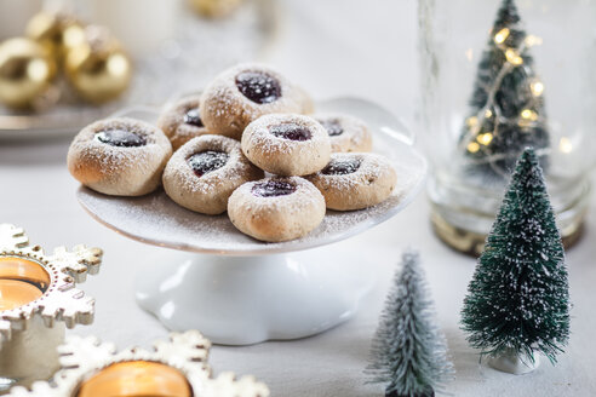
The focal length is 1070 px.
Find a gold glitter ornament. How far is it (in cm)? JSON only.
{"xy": [98, 67], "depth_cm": 68.3}
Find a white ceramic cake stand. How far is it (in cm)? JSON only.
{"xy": [254, 268], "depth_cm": 50.9}
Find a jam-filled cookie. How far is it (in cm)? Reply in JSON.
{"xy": [247, 98], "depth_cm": 50.7}
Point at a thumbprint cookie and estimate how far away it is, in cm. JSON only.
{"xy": [119, 156], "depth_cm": 48.2}
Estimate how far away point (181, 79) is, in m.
0.75
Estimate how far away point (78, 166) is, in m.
0.48
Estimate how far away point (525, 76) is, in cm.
56.5
